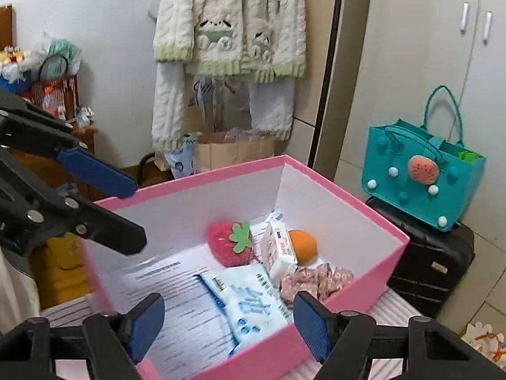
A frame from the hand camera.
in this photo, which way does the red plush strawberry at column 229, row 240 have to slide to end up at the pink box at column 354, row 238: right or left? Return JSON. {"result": "right"}
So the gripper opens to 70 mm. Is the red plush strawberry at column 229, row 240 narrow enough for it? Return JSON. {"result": true}
